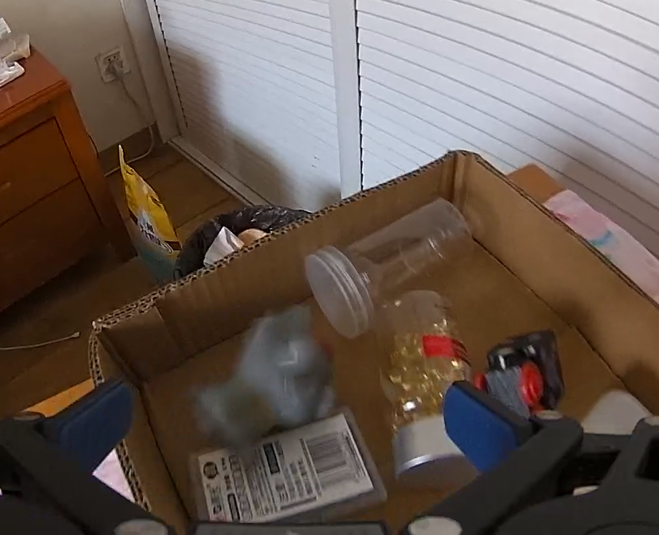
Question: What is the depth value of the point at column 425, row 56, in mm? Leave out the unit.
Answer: 559

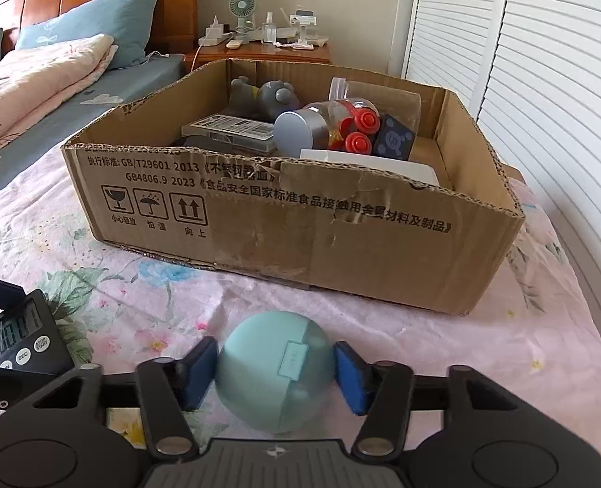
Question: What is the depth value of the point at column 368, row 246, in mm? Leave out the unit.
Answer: 162

